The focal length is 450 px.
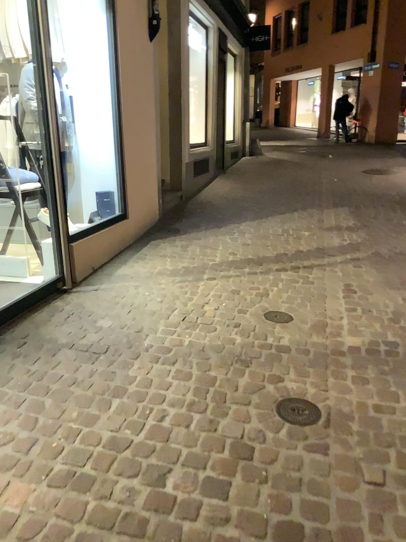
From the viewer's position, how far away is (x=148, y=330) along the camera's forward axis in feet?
9.00

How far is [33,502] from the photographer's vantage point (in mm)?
1557

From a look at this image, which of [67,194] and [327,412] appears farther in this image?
[67,194]

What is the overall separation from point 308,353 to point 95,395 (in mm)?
1187

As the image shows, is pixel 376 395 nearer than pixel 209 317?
Yes

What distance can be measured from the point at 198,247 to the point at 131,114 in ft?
4.90

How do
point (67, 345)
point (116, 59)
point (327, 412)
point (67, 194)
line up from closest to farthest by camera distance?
point (327, 412), point (67, 345), point (116, 59), point (67, 194)

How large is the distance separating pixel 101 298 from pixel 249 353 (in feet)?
4.00

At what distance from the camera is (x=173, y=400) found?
82.9 inches

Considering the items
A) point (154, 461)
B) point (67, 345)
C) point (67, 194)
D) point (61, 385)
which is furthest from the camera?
point (67, 194)

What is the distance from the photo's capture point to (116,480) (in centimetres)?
165

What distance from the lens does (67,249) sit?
134 inches

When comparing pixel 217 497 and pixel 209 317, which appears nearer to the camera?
pixel 217 497

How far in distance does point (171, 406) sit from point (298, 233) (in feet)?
10.5

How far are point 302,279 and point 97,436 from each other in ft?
7.14

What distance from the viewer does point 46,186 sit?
3.22m

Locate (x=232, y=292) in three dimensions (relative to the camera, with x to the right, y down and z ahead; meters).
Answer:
(0.23, 0.20, 3.33)

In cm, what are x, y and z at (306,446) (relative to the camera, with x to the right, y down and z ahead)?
(43, 75, 184)

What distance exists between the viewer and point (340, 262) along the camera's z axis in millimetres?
3910

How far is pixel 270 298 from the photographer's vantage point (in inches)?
127

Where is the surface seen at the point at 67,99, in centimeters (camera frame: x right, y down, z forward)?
(-130, -160, 431)

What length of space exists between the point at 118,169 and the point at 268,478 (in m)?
3.35

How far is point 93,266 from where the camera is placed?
3.78m
